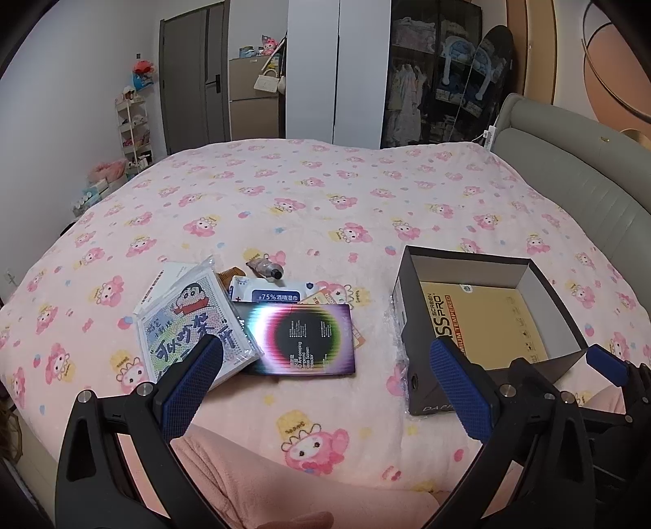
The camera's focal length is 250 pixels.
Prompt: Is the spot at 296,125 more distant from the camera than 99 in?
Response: No

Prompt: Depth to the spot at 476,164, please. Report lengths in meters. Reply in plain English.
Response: Along the camera's viewing axis, the spot at 476,164 is 0.971 m out.

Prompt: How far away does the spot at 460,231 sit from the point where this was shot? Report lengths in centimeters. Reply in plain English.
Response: From the viewpoint of this photo, the spot at 460,231 is 62.2 cm away.

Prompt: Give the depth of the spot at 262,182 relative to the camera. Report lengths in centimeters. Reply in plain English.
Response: The spot at 262,182 appears at a camera distance of 77.8 cm.

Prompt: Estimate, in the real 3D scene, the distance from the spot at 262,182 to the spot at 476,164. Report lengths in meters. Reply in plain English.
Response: In the real scene, the spot at 262,182 and the spot at 476,164 are separated by 0.981 m, point to point.

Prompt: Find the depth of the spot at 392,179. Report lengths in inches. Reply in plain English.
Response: The z-distance from the camera to the spot at 392,179 is 35.4 in.

